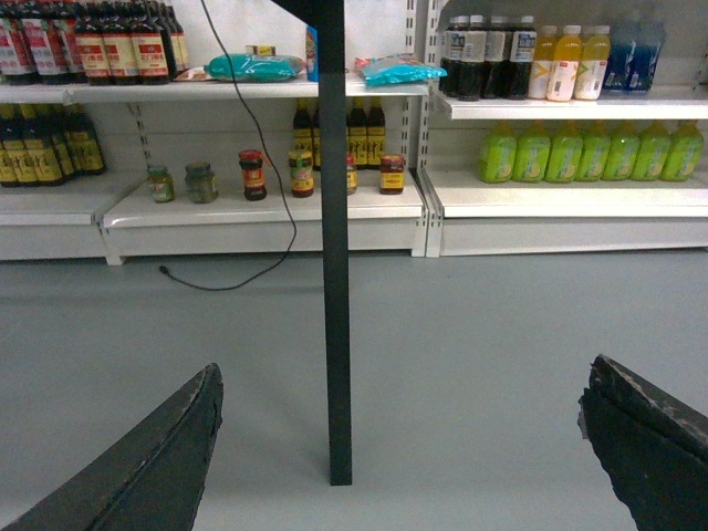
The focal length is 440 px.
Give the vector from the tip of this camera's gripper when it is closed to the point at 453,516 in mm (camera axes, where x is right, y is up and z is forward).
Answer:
(129, -346, 567)

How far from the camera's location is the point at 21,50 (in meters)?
1.151

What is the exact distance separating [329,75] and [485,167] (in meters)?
0.972

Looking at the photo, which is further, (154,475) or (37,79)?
(37,79)

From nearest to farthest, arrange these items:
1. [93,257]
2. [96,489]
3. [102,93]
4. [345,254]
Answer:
[96,489]
[345,254]
[102,93]
[93,257]

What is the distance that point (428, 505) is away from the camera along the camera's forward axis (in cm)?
68.5

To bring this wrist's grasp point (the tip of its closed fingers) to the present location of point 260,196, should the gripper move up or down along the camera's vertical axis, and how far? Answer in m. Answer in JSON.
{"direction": "up", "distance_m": 0.247}

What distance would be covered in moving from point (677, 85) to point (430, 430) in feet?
4.849

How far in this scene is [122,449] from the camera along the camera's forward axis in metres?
0.073

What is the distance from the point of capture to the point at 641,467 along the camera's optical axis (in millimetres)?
81

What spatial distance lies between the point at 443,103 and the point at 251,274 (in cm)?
72.7

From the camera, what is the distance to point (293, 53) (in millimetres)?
1400

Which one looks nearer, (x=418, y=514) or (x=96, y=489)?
(x=96, y=489)

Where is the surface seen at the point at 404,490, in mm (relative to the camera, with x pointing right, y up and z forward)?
(67, -348, 705)

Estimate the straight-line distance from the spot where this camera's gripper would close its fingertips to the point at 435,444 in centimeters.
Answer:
74.0

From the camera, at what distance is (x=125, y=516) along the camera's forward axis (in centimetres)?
6.4

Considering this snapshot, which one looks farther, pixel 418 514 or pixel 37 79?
pixel 37 79

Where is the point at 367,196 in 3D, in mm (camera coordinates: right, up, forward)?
(16, 228, 1314)

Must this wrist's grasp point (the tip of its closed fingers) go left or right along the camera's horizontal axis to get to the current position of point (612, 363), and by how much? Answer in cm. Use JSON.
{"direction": "right", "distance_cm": 4.4}

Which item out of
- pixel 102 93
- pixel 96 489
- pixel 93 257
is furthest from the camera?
pixel 93 257

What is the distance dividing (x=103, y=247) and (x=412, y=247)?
2.960 ft

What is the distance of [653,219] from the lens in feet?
4.240

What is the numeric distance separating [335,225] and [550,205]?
888 millimetres

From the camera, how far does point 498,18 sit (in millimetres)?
1212

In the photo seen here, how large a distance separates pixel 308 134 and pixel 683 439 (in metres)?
1.488

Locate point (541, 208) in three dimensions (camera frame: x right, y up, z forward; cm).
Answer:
(50.9, 18.4, 125.7)

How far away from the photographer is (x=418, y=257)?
4.459 ft
